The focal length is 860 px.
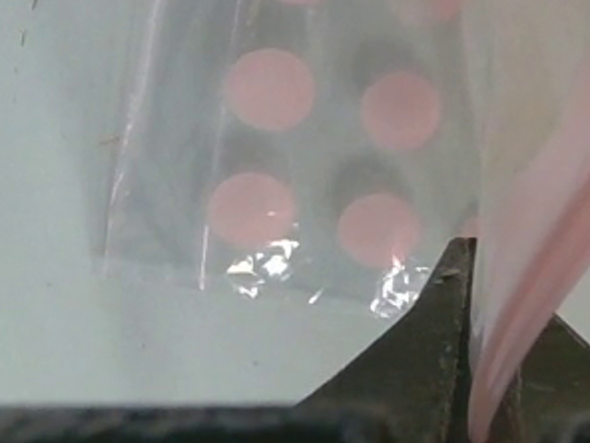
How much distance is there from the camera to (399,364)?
0.306 ft

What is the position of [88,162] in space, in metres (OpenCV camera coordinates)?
(-0.063, -0.019, 0.292)

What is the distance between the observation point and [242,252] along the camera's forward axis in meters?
0.297

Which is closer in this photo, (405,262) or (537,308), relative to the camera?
(537,308)

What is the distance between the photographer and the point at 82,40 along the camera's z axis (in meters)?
0.282

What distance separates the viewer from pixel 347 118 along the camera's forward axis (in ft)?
0.919

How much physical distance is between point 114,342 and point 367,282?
8.5 cm

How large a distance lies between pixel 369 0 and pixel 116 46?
0.080 metres

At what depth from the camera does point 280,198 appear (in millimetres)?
291

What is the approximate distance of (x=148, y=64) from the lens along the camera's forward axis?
0.283 m

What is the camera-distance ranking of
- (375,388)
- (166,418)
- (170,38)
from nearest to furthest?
(166,418) < (375,388) < (170,38)

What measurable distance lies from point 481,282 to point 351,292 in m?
0.180

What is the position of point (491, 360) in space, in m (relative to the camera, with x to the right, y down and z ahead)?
(0.021, 0.015, 0.091)

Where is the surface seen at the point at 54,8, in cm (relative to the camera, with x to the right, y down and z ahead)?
(-7.1, -6.5, 28.1)

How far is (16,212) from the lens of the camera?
0.299 m

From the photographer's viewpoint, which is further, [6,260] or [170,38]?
[6,260]

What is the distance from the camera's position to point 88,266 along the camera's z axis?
0.989 ft

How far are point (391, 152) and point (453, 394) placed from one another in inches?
7.94

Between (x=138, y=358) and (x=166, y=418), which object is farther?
(x=138, y=358)

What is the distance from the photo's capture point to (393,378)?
8.9 cm

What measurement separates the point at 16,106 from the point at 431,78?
129 millimetres

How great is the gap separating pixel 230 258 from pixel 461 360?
0.681 ft

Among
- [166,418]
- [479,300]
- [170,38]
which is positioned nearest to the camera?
[166,418]
